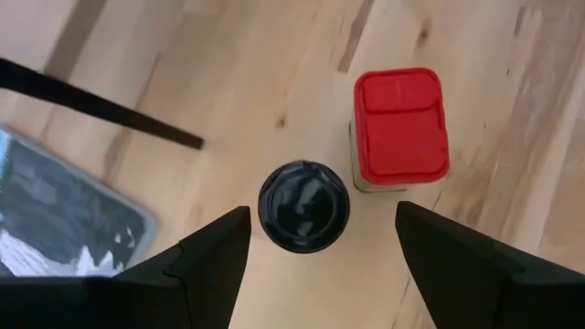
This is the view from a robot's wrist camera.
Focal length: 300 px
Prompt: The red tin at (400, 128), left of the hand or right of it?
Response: right

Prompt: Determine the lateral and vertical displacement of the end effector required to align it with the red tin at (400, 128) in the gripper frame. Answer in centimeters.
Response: right: 4.7 cm, then up: 2.0 cm

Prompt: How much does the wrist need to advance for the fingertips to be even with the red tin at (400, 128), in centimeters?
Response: around 6.3 cm

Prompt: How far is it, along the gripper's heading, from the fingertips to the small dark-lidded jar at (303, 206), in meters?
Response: around 0.027 m

